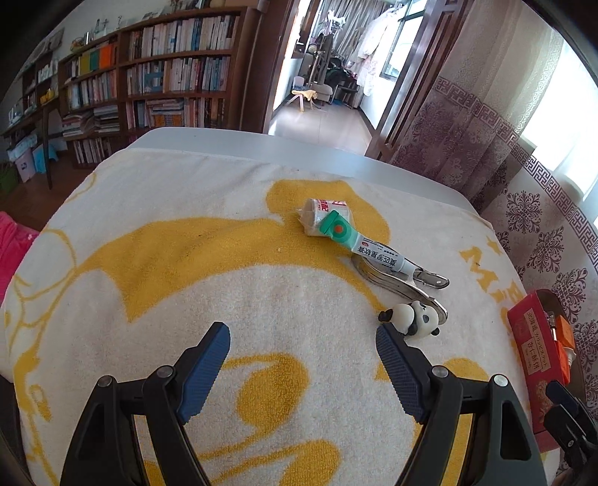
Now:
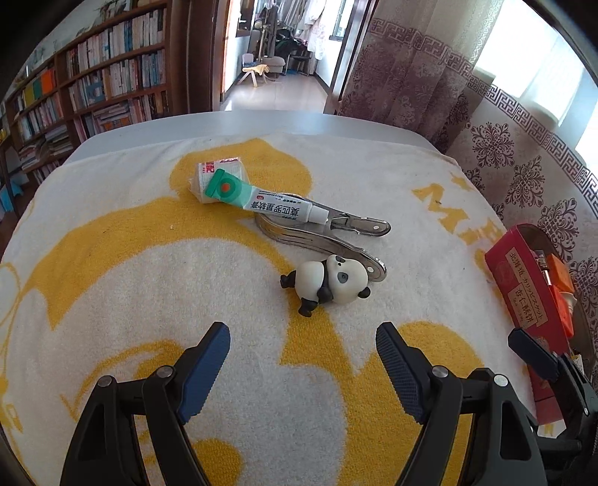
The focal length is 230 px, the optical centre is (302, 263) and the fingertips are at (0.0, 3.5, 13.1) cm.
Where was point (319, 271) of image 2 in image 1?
[411, 312]
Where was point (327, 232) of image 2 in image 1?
[411, 282]
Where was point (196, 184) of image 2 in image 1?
[308, 218]
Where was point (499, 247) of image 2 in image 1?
[520, 307]
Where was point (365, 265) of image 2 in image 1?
[436, 311]
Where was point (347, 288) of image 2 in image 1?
[427, 327]
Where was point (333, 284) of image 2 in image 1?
[419, 323]
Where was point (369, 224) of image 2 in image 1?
[434, 279]
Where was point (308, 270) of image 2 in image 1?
[403, 310]
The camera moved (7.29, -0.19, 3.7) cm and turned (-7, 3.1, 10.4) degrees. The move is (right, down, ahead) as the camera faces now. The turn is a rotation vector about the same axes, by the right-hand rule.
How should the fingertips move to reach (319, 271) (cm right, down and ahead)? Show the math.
In image 1: (411, 312)
Lens distortion: too large to triangulate
Depth ≈ 14.0 cm
Right of the camera = (x - centre x) · depth / focal length = (319 - 302) · 14.0 / 230 = 1.0 cm
Down from the camera = (y - centre y) · depth / focal length = (271 - 263) · 14.0 / 230 = 0.5 cm
Offset = (right, down, depth) - fingertips = (1.0, 0.5, 14.0) - (0.0, 3.5, 13.1) = (1.0, -3.0, 0.9) cm
Between the fingers? no
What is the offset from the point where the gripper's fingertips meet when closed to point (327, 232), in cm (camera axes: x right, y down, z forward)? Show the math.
In image 1: (411, 282)
Lens distortion: too large to triangulate
Depth ≈ 16.7 cm
Right of the camera = (x - centre x) · depth / focal length = (327 - 302) · 16.7 / 230 = 1.8 cm
Down from the camera = (y - centre y) · depth / focal length = (232 - 263) · 16.7 / 230 = -2.3 cm
Offset = (right, down, depth) - fingertips = (1.8, -2.3, 16.7) - (0.0, 3.5, 13.1) = (1.8, -5.8, 3.6) cm
Between the fingers? no
